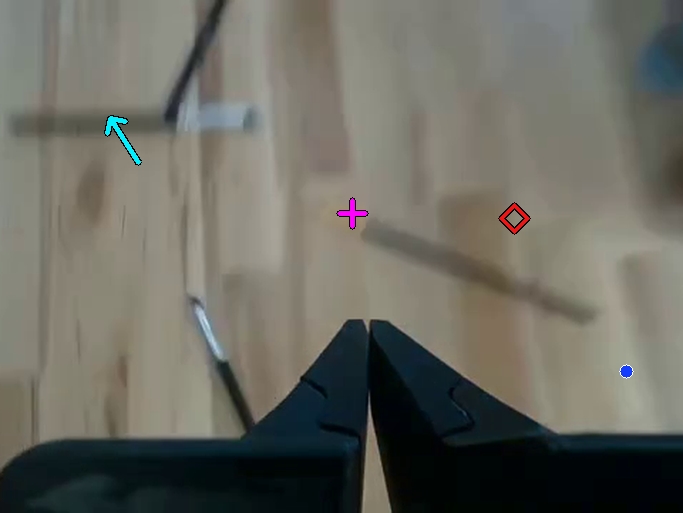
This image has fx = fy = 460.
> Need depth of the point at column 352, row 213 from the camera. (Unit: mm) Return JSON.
{"answer_mm": 258}
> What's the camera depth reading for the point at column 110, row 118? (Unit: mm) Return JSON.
{"answer_mm": 273}
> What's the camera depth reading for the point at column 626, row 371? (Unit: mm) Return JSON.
{"answer_mm": 238}
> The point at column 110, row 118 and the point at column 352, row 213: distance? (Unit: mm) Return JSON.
{"answer_mm": 157}
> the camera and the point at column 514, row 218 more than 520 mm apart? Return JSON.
{"answer": false}
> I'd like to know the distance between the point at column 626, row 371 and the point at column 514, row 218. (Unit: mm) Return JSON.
{"answer_mm": 96}
